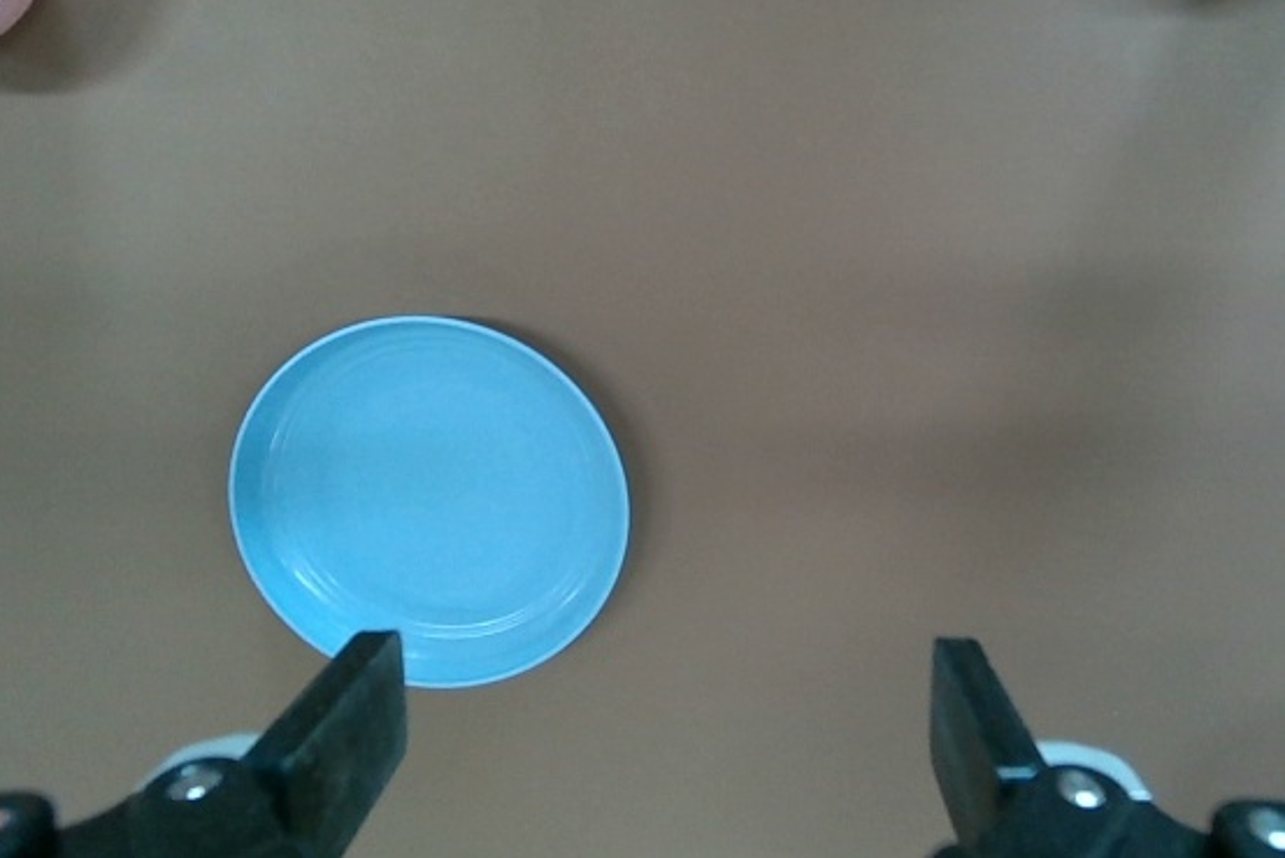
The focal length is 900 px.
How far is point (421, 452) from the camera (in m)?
0.463
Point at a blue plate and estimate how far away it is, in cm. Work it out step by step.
Location: (428, 484)
Edge pixels: (241, 434), (621, 564)
Size in the image = √((621 - 241)² + (564 - 434)²) = 402 px
Actual size ≈ 20.0 cm
Depth = focal length × actual size / size in the image = 900 × 20.0 / 402 = 44.8 cm
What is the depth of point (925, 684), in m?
0.502
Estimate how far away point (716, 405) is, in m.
0.465
